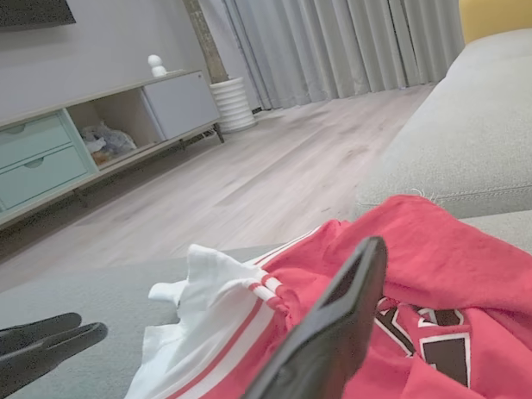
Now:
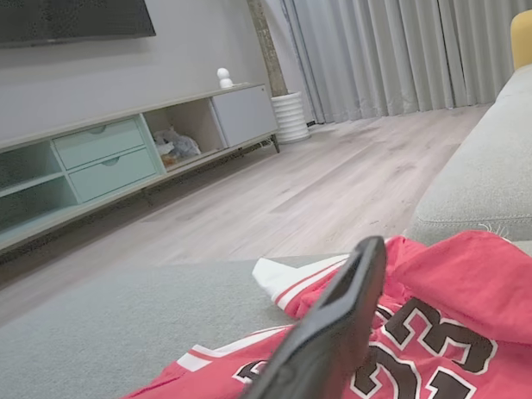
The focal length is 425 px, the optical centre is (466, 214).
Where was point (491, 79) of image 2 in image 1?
[442, 56]
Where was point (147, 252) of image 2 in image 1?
[82, 258]
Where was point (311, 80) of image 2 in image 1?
[253, 64]
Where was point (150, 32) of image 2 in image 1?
[68, 19]
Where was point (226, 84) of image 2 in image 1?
[159, 71]
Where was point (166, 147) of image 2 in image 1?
[97, 144]
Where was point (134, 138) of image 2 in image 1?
[58, 136]
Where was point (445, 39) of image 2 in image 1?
[392, 15]
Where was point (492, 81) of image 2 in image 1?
[444, 58]
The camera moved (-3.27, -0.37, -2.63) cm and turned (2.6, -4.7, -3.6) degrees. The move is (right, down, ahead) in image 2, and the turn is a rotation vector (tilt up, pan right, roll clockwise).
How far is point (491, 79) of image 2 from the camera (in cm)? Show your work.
Match in image 1: (442, 56)
Lens distortion: small
Corrected for the turn = (442, 56) rotated by (-2.6, 4.7, 3.6) degrees = (486, 78)
Disparity in x = 486 - 491 = -5 px, too small to triangulate
Estimated depth ≈ 358.1 cm
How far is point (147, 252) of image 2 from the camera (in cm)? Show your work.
Match in image 1: (82, 258)
Lens distortion: too large to triangulate
Estimated depth ≈ 162.9 cm
